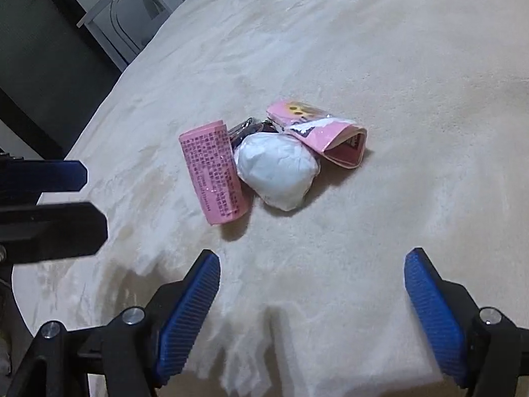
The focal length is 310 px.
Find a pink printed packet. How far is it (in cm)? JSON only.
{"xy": [337, 139], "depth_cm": 17.3}
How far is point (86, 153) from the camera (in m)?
0.45
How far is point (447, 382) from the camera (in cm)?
10.6
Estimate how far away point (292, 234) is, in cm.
18.6
